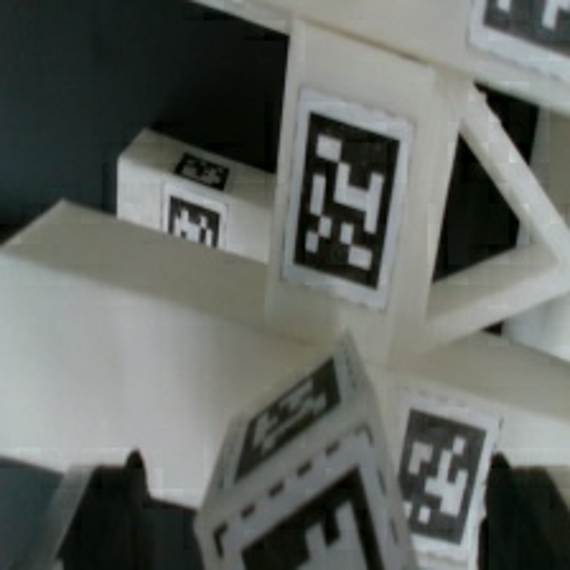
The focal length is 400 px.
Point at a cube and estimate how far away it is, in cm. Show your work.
Location: (304, 479)
Endpoints: (206, 494), (386, 450)
Size in the image = √((386 - 206)² + (494 - 450)²) = 185 px
Real size ≈ 3.1 cm
Distance from the camera = focal length × real size / size in the image = 400 × 3.1 / 185 = 6.7 cm
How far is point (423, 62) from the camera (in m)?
0.084
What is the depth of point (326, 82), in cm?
8.4
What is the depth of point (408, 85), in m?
0.084
